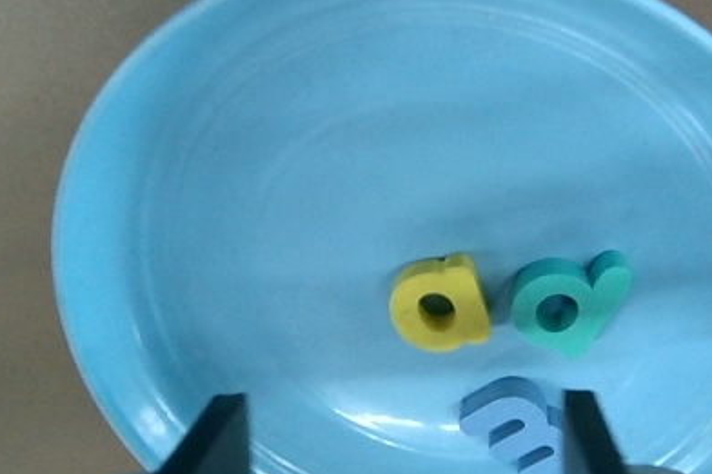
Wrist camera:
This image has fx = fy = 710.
**How far apart are the jaw tips and the blue plate located at column 362, row 109?
(A) 7.6 inches
(B) 1.8 inches
(C) 4.7 inches
(D) 2.9 inches**
D

